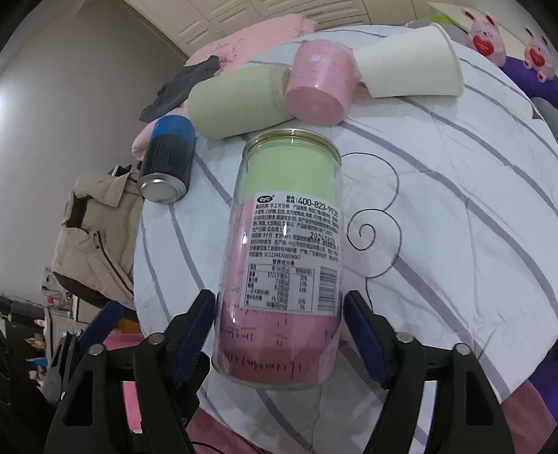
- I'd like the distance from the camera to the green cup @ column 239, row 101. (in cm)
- 18.8 centimeters
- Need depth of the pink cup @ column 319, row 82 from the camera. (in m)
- 0.149 meters
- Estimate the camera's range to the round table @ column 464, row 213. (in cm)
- 10.8 centimeters
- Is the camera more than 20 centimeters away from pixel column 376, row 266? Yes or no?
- No
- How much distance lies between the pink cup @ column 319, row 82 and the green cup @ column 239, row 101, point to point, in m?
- 0.080 meters
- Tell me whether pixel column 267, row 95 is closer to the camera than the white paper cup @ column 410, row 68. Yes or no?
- No
